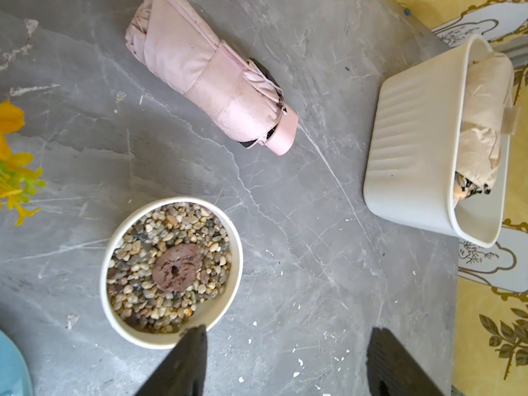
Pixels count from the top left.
The horizontal offset in the image from the tool tip to the white storage box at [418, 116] is 178 mm right.
